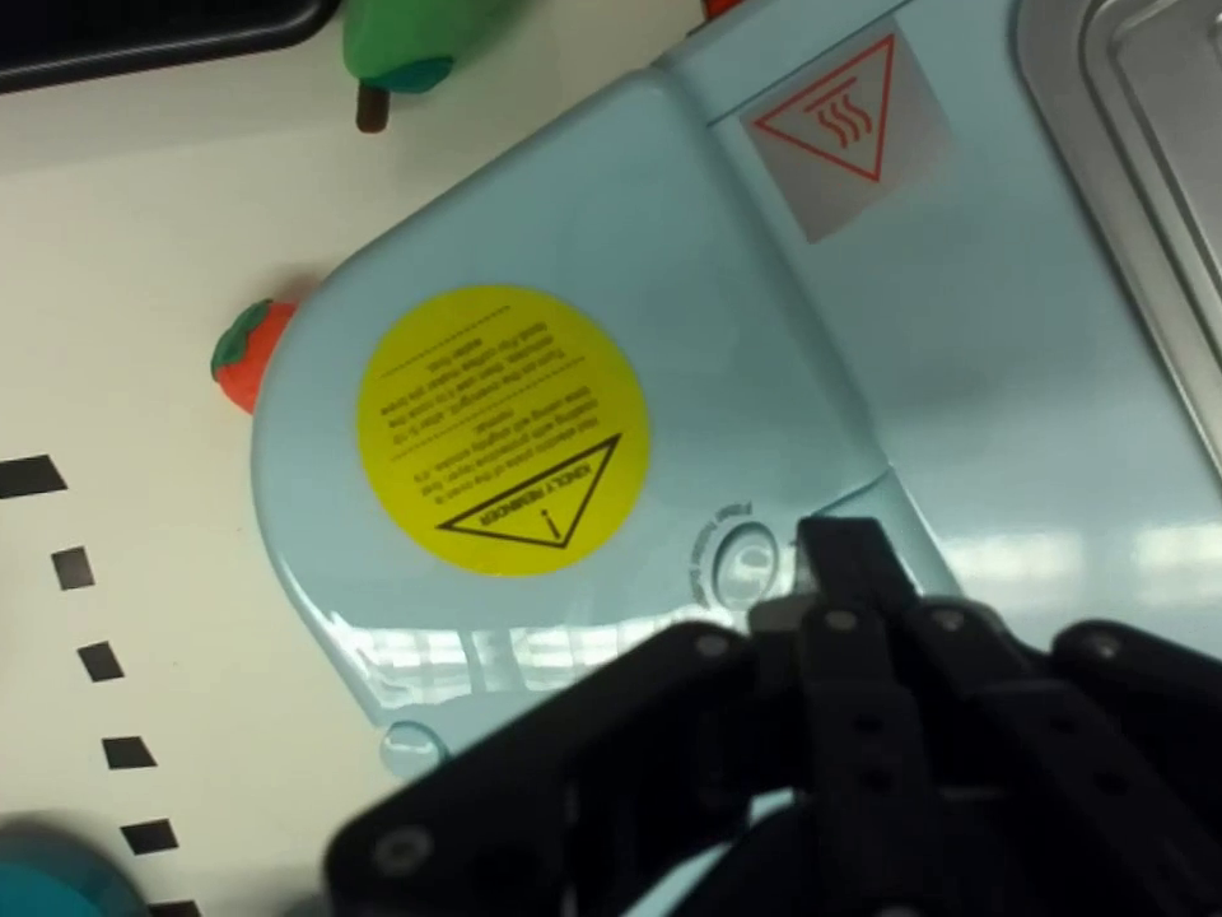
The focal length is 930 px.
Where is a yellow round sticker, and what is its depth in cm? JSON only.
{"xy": [503, 396], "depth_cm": 20.0}
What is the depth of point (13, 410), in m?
0.433
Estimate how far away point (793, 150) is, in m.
0.187
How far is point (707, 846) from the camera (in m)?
0.119
